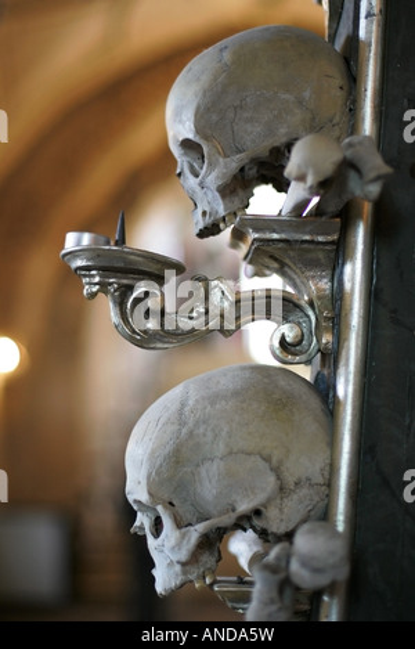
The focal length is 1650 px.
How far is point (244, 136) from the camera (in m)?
1.431
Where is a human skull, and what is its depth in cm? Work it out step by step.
Location: (226, 467)
Opposite edges: (148, 538), (311, 386)
Apparent size = sqrt((311 - 148)^2 + (538 - 386)^2) = 223 px
Physical size: about 18.5 cm
Depth = focal length * physical size / apparent size = 1650 * 18.5 / 223 = 136.9 cm
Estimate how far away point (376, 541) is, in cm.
134.6
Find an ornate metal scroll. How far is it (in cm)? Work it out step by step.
Location: (208, 299)
Opposite edges: (64, 260), (327, 327)
Apparent size = sqrt((327 - 64)^2 + (327 - 260)^2) = 271 px
Physical size: about 23.5 cm
Depth = focal length * physical size / apparent size = 1650 * 23.5 / 271 = 143.1 cm
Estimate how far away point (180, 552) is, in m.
1.355
